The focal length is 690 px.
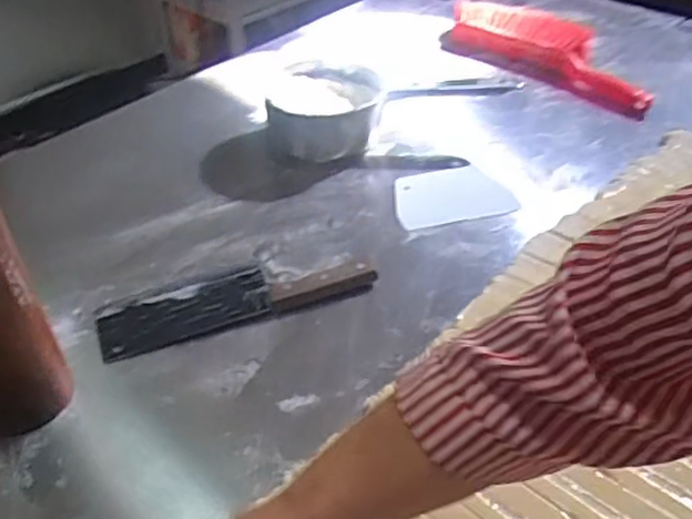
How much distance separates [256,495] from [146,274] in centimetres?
30.1

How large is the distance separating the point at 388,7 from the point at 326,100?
50.7 centimetres

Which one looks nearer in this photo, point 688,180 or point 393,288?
point 393,288

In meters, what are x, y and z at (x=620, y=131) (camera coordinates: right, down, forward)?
(0.396, -0.185, 0.999)

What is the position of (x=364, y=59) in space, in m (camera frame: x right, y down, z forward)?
(0.037, -0.409, 1.414)

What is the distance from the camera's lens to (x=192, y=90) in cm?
102.0

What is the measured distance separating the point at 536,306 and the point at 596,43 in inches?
36.01

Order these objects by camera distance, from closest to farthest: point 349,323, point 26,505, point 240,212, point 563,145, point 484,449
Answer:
point 484,449 < point 26,505 < point 349,323 < point 240,212 < point 563,145

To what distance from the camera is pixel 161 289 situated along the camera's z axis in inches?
28.85

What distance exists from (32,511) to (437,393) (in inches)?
14.82

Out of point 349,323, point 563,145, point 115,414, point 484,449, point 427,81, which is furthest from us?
point 427,81

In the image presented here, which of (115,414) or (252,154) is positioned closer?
(115,414)

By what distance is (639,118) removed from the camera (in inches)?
39.88

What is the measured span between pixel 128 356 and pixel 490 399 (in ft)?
1.416

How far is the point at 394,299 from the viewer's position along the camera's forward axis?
717 mm

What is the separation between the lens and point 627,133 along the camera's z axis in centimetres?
100.1

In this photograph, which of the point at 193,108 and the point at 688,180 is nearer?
the point at 688,180

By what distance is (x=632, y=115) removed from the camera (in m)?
1.014

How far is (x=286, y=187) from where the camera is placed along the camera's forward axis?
3.064 feet

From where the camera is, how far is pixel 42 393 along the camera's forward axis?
576 millimetres

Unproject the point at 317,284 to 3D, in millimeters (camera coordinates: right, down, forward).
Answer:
(-29, 26, 719)

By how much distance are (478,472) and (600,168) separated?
773mm

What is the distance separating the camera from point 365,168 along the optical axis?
0.910 metres
